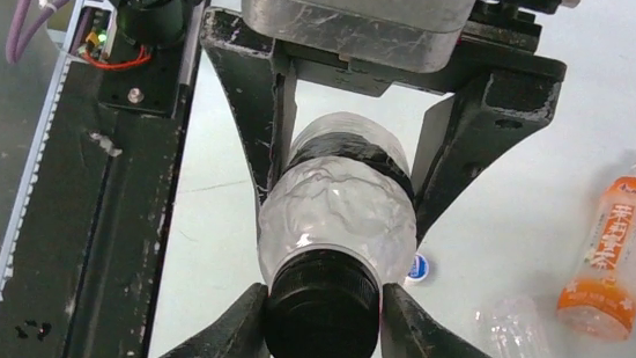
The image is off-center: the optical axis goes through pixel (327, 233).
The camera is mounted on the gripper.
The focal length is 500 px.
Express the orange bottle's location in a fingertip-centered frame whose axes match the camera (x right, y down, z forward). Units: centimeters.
(25.2, 4.0, 30.7)
